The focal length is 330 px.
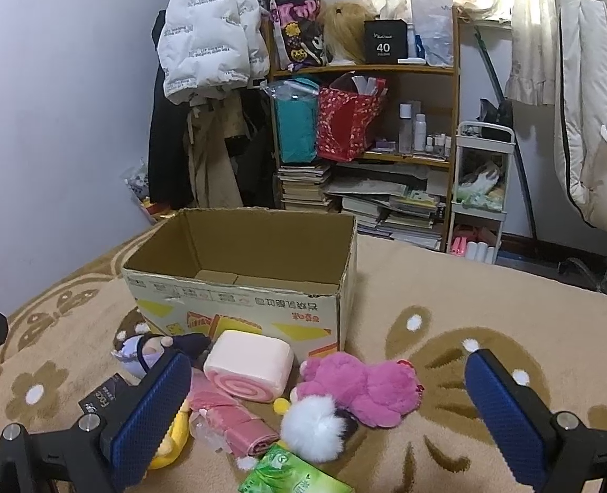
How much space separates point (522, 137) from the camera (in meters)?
1.021

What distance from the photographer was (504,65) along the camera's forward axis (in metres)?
0.925

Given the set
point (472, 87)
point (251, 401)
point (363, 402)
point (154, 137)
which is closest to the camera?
point (363, 402)

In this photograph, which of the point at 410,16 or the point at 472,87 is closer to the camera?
the point at 410,16

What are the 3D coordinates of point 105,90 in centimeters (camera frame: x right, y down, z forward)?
(-85.3, -66.3, 108.5)

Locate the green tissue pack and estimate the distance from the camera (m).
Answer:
(296, 492), 0.190 m

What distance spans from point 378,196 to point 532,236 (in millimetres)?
713

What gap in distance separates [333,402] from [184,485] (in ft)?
0.523

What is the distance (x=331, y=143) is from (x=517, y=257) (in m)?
0.935

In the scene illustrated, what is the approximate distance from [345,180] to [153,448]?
1.248 m

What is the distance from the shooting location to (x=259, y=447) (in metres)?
0.236

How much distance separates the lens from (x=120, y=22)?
3.331ft

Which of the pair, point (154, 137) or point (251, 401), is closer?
point (251, 401)

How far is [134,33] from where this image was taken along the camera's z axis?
1091 mm

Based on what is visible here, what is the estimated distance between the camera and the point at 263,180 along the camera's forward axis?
1.429 meters

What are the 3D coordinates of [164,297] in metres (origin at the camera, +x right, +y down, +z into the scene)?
(-0.149, 0.053, 0.323)

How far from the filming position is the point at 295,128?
1.136m

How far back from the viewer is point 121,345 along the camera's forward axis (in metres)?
0.367
